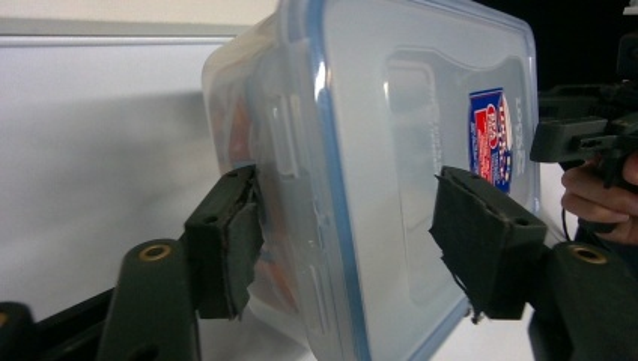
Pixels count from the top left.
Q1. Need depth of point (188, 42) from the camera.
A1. 19 cm.

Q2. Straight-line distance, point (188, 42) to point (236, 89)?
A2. 12 cm.

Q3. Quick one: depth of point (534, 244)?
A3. 7 cm.

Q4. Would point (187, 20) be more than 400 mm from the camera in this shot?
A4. No.

